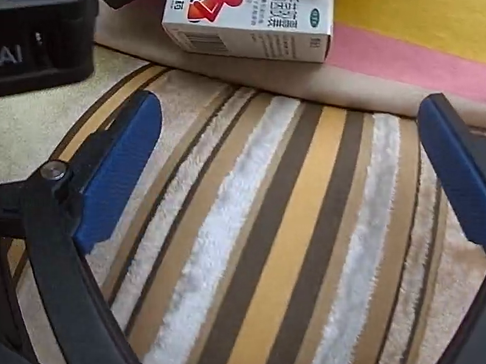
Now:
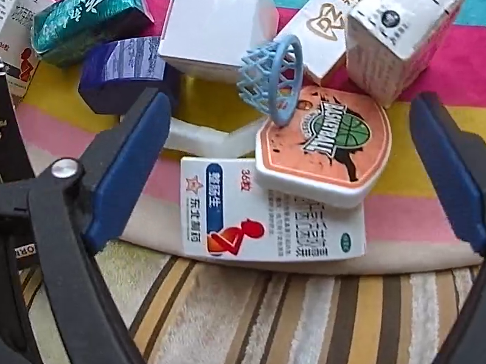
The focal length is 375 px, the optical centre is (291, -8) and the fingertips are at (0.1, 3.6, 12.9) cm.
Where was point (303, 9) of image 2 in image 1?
out of view
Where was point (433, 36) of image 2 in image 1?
out of view
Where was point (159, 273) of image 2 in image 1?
[135, 70]
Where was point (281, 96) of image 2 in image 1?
out of view
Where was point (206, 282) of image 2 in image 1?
[176, 80]
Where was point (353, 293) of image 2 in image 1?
[316, 116]
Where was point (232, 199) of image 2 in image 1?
out of view
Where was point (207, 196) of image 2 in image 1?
out of view
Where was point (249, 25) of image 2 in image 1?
out of view
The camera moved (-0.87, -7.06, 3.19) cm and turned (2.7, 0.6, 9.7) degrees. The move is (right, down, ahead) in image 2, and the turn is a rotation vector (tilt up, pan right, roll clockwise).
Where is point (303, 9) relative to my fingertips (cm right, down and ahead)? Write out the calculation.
Same point in image 1: out of view, so can't triangulate
Depth by eye ~ 17.6 cm
Right of the camera = (x - centre x) * depth / focal length = (303 - 291) * 17.6 / 375 = 0.6 cm
Down from the camera = (y - centre y) * depth / focal length = (9 - (-8)) * 17.6 / 375 = 0.8 cm
Offset = (right, down, depth) - fingertips = (0.6, 0.8, 17.6) - (0.1, 3.6, 12.9) = (0.5, -2.8, 4.7) cm
Would the fingertips close on that exact spot? no
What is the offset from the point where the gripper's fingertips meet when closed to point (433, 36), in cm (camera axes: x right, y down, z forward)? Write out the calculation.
Same point in image 1: out of view, so can't triangulate
Depth by eye ~ 11.2 cm
Right of the camera ~ 4.5 cm
Down from the camera ~ 1.4 cm
Offset = (right, down, depth) - fingertips = (4.5, 1.4, 11.2) - (0.1, 3.6, 12.9) = (4.4, -2.2, -1.7) cm
Would the fingertips close on that exact spot? no
